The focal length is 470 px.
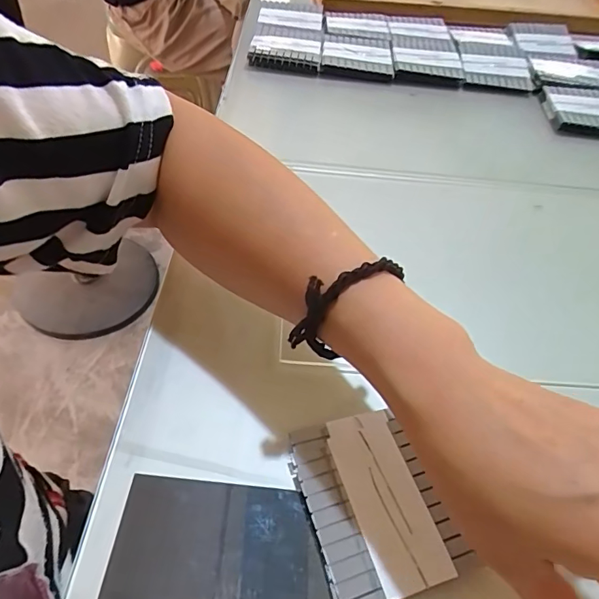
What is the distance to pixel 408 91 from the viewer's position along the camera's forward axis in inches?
21.36

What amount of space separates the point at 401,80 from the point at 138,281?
97.0cm

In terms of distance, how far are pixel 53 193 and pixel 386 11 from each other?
0.601m

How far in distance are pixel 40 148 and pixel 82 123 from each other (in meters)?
0.021

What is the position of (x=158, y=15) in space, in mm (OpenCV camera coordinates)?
(-341, -687, 1140)

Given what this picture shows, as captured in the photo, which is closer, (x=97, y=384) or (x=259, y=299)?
(x=259, y=299)

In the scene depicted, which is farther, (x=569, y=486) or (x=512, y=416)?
(x=512, y=416)

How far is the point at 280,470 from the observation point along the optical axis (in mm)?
248

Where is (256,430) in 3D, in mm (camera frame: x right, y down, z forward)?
(-24, 73, 262)

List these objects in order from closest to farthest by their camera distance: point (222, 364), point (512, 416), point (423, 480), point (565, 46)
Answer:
1. point (512, 416)
2. point (423, 480)
3. point (222, 364)
4. point (565, 46)

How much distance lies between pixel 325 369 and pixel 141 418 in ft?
0.360

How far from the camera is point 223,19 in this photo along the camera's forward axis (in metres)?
1.142

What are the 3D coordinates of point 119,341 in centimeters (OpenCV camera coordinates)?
(-46.0, 10.6, 120.8)

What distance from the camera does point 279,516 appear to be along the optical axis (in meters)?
0.231

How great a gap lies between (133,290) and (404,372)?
1200mm

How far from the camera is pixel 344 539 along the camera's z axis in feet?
0.737

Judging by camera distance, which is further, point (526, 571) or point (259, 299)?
point (259, 299)

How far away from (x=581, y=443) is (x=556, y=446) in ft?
0.033

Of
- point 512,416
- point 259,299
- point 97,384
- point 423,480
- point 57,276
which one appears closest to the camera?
point 512,416

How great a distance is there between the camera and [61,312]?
4.013 ft

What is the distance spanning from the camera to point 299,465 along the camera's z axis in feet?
0.804

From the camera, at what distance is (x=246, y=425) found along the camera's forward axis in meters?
0.264

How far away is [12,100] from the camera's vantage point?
18.7 cm
